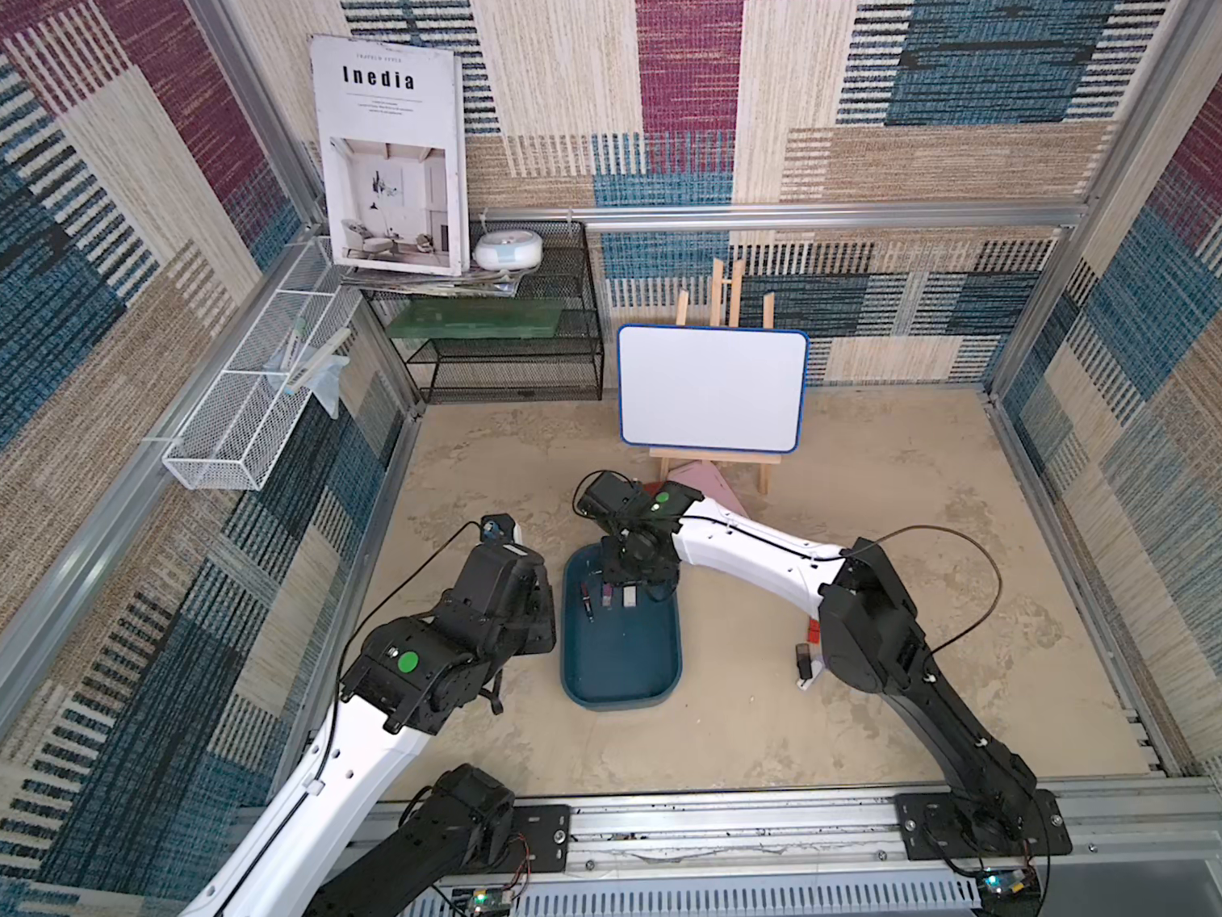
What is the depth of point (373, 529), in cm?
110.1
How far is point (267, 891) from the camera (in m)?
0.394
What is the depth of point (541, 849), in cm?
74.0
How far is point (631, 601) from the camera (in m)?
0.941
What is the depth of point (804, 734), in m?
0.833
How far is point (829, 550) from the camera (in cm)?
59.5
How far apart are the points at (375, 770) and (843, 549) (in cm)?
42.5
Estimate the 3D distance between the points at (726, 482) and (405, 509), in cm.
56.2
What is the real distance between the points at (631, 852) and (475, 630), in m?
0.422
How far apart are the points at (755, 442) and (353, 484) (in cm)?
69.6
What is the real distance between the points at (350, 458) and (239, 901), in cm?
77.4
